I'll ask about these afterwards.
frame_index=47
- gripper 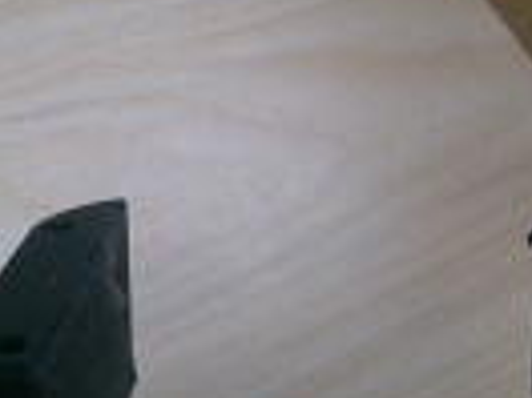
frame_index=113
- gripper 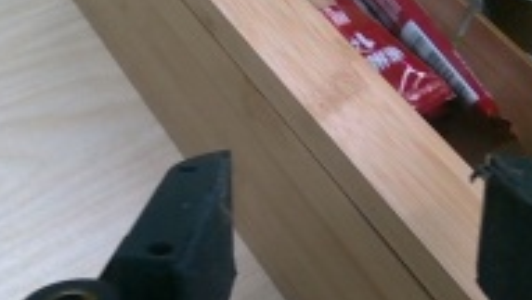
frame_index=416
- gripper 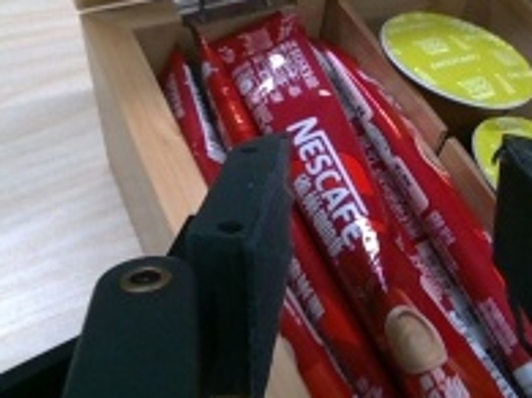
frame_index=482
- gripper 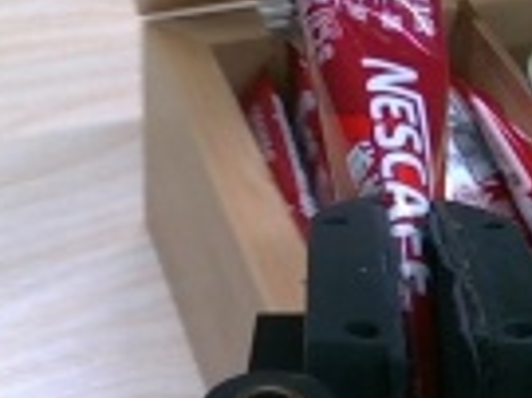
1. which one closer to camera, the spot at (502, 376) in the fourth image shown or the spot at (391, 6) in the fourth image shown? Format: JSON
{"answer": "spot at (502, 376) in the fourth image shown"}
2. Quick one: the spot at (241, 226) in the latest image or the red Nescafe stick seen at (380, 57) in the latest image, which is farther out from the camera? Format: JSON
{"answer": "spot at (241, 226) in the latest image"}
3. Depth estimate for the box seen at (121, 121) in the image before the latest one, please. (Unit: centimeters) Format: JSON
{"answer_cm": 16.6}
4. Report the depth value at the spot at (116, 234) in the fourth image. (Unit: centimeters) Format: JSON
{"answer_cm": 25.3}
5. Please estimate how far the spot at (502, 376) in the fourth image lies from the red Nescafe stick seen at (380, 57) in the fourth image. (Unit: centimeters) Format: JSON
{"answer_cm": 5.6}
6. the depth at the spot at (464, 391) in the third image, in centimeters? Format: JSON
{"answer_cm": 11.6}
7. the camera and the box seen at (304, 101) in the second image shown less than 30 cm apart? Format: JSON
{"answer": true}
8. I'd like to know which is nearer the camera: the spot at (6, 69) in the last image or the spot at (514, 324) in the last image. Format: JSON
{"answer": "spot at (514, 324) in the last image"}
